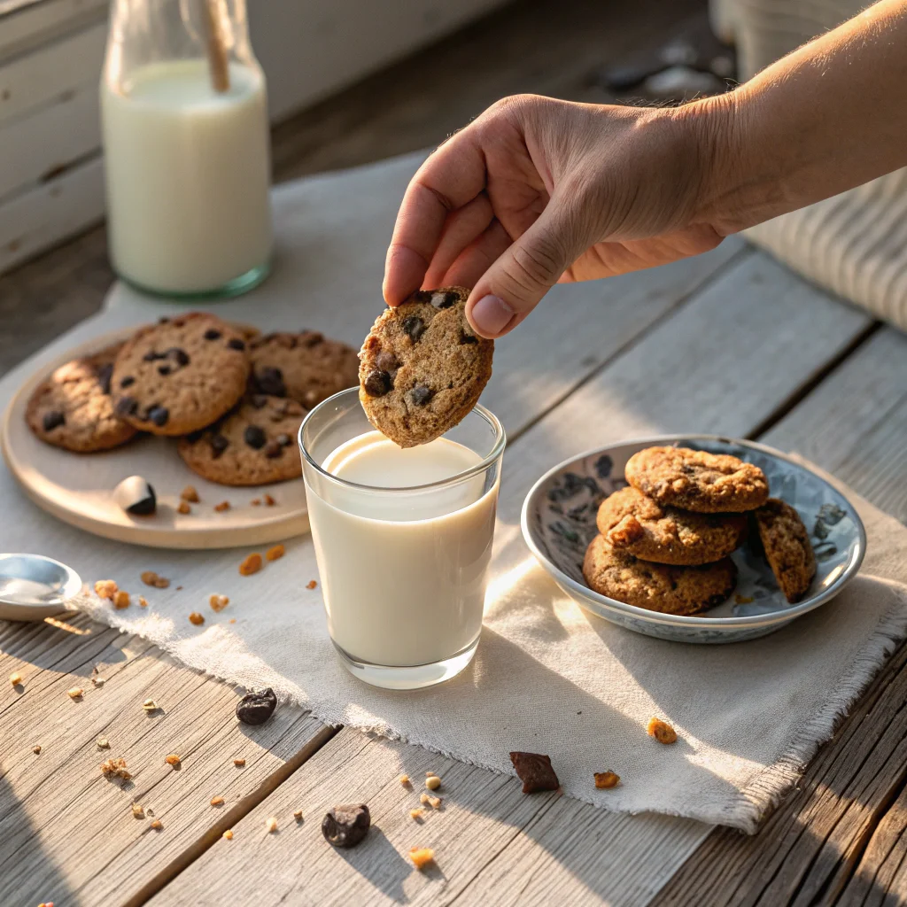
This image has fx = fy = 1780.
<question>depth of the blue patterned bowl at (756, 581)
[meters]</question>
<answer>roughly 0.686 meters</answer>
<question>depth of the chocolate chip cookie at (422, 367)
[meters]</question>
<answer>roughly 0.623 meters</answer>
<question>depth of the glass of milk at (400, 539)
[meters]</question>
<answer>roughly 0.617 meters</answer>
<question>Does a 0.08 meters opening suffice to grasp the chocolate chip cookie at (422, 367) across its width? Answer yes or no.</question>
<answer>yes</answer>
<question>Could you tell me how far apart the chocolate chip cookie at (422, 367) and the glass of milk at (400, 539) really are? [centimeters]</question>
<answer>roughly 6.1 centimeters</answer>
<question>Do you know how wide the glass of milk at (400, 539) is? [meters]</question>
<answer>roughly 0.064 meters</answer>
